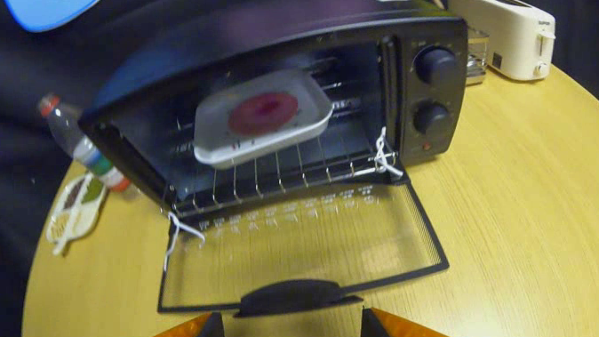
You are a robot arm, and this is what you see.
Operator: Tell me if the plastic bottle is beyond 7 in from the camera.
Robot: Yes.
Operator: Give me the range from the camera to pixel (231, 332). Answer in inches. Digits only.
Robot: 8.4
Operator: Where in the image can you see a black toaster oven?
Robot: (426, 36)
